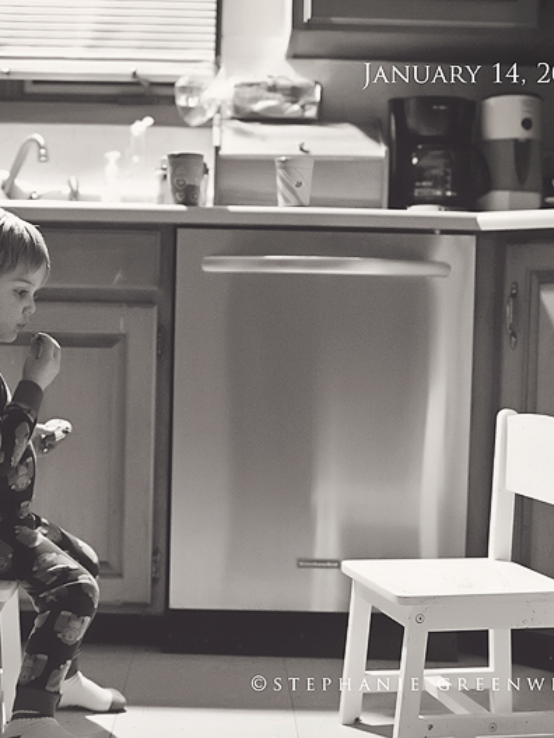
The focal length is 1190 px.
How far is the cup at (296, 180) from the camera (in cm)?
257.6
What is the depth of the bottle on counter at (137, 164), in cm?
287.7
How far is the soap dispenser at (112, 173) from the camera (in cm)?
285.0
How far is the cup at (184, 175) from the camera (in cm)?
251.0
